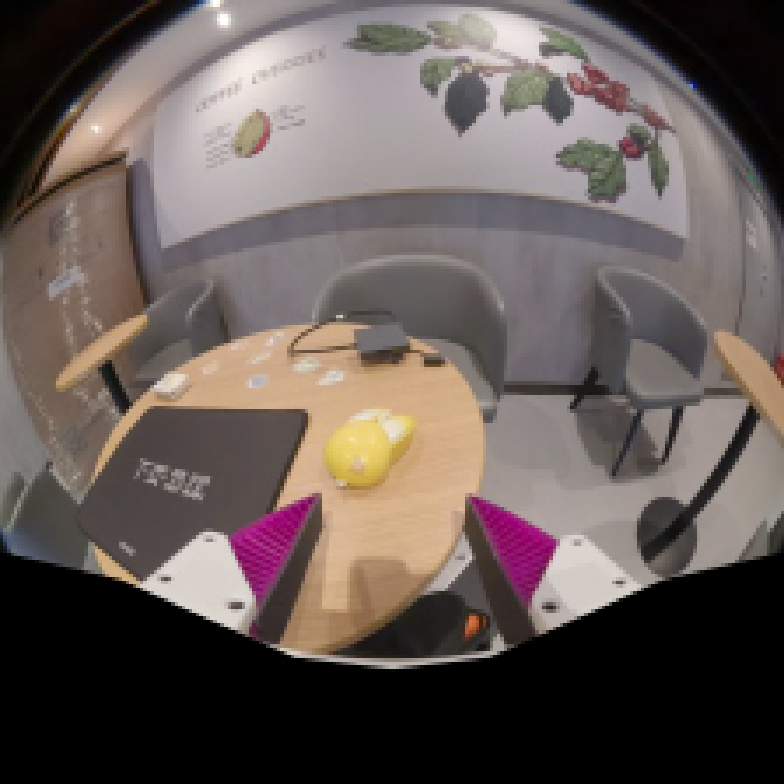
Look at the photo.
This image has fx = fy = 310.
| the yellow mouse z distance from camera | 27.4 cm |
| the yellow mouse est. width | 5.6 cm |
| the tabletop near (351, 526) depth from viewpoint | 24.2 cm |
